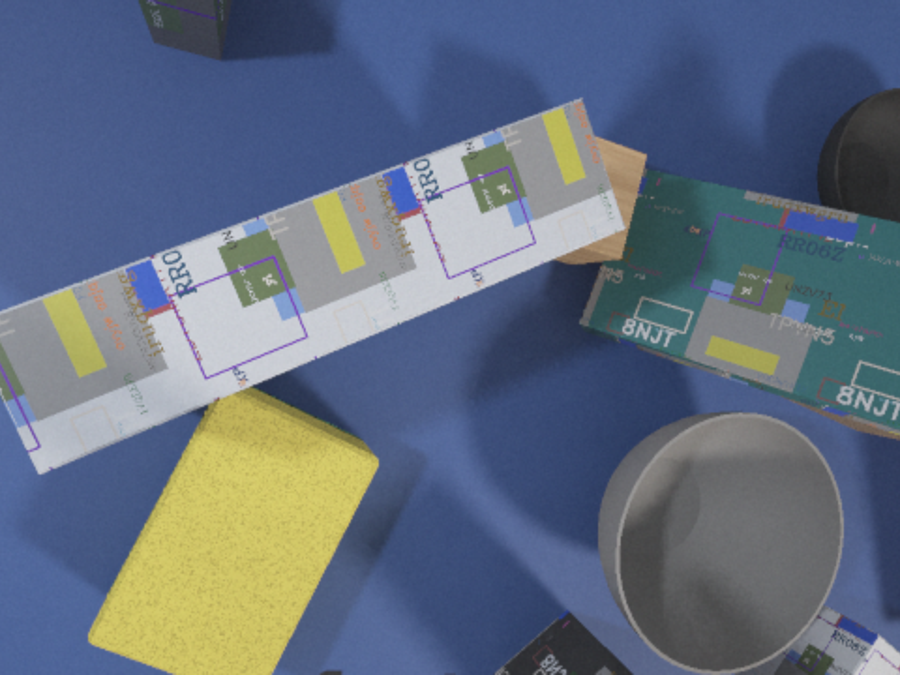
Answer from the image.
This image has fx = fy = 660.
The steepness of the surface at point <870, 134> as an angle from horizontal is 28°.
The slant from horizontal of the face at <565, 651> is 90°.
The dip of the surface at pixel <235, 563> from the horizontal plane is 0°.
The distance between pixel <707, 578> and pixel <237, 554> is 23.6 centimetres.
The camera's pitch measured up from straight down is 17°.
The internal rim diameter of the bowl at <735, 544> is 11.3 centimetres.
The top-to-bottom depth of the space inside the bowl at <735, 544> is 5.7 centimetres.
